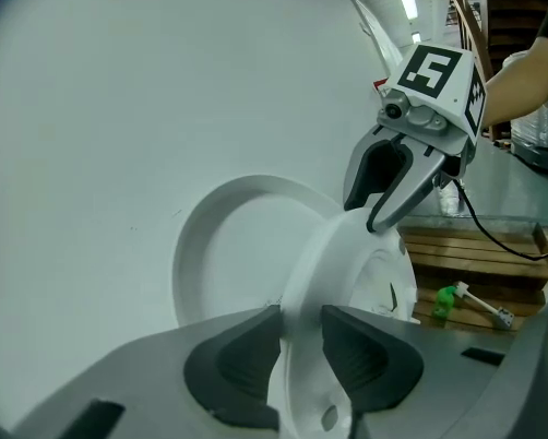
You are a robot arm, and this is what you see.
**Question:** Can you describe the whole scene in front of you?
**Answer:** Your gripper's dark-tipped fingers are at a white, curved round part, and another gripper with black-and-white square markers is touching its upper edge. Behind the part is a round white shape on a plain white surface. To the right, there is a brown wooden slatted surface with a green and white item on it, and part of a person's arm is visible above.

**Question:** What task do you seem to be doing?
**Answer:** Handling a white round part with two grippers.

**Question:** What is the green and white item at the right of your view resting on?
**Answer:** It is resting on a brown wooden slatted surface.

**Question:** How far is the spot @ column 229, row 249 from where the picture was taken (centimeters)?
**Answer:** 23.7 cm.

